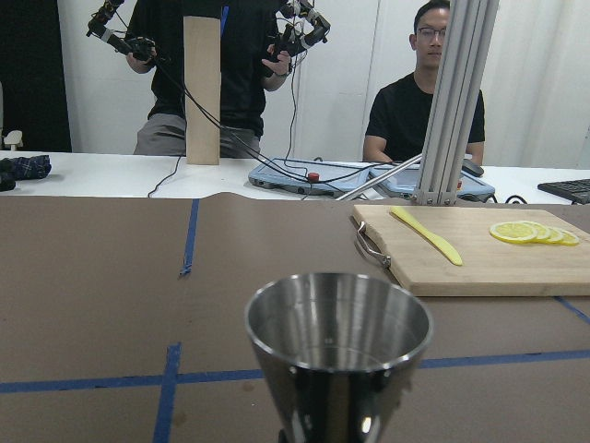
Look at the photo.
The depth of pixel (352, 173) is 1171 millimetres.
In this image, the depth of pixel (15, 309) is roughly 379 millimetres.
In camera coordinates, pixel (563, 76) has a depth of 2318 millimetres.
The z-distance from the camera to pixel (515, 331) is 404 millimetres.
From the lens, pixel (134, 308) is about 394 millimetres away.
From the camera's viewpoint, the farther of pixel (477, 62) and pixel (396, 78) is pixel (396, 78).
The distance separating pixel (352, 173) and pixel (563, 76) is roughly 1858 millimetres.
